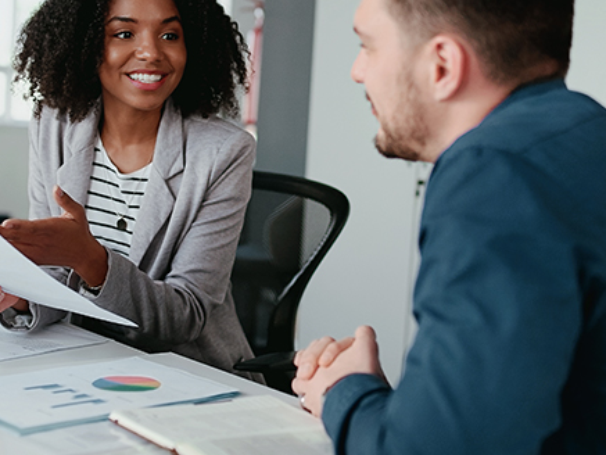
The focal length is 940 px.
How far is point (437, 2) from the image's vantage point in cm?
96

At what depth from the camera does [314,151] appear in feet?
14.2

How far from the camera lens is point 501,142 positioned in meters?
0.86

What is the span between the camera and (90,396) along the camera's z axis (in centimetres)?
126

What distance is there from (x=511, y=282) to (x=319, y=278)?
3.48m

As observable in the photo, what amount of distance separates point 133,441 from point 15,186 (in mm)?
7353

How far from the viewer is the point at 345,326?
164 inches

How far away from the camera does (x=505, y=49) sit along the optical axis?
958mm

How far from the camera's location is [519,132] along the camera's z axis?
0.87 metres

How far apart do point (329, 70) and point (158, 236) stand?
2.52 metres

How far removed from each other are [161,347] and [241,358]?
206 millimetres

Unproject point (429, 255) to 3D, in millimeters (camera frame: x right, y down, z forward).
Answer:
(116, 26, 865)

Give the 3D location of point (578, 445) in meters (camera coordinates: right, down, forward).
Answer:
(0.27, 0.21, 0.93)

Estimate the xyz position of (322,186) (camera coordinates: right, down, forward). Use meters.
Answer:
(0.04, -0.09, 2.14)

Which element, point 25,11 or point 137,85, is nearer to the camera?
point 137,85

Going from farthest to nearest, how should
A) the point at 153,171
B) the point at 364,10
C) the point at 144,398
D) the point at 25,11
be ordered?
1. the point at 25,11
2. the point at 153,171
3. the point at 144,398
4. the point at 364,10

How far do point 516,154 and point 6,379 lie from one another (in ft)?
2.66

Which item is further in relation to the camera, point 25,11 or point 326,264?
point 25,11

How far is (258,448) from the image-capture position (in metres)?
1.06

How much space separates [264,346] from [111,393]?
93cm

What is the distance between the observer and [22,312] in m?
1.70

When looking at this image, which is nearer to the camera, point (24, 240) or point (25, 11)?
point (24, 240)

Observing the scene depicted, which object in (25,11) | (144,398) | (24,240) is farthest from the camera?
(25,11)
